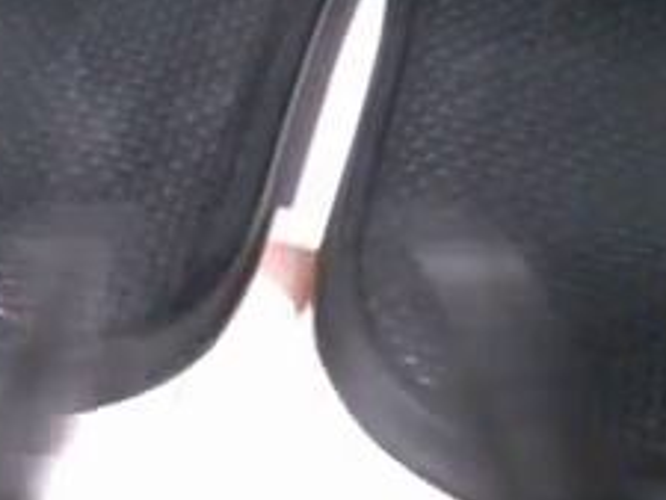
How long would a straight line from the spot at pixel x=105, y=78 to point x=407, y=241 be, in centimeters?
Answer:
6.2 cm.
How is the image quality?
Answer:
The image is blurry, and the bright area is overexposed.
From this vantage point, how far off is the spot at pixel x=105, y=78, in centimeters?
Answer:
17.3 cm.
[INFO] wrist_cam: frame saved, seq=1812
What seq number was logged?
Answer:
1812
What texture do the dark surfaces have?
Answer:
A fine, bumpy texture
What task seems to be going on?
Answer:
The task isn't clear from this close, blurry view.
